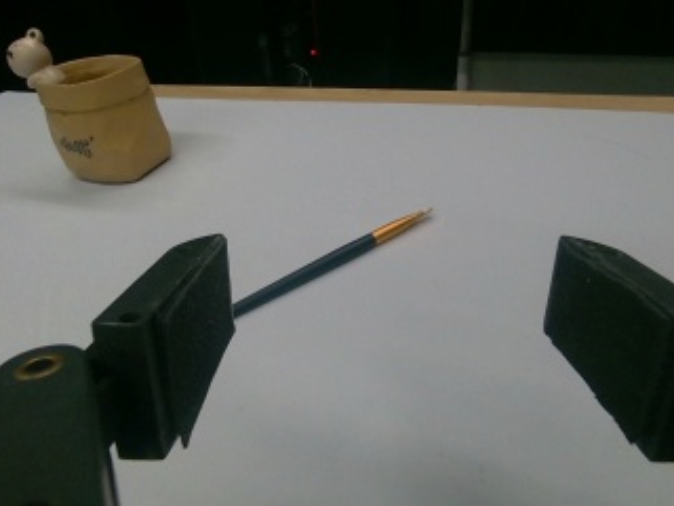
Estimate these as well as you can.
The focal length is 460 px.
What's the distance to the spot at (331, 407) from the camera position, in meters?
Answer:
0.176 meters
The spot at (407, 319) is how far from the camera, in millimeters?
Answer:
207 millimeters
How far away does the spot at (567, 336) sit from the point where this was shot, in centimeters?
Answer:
9.3 centimeters
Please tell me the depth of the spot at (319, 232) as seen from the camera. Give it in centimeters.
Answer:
27.0 centimeters
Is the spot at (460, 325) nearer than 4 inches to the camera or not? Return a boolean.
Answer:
false
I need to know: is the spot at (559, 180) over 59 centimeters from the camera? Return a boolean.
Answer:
false
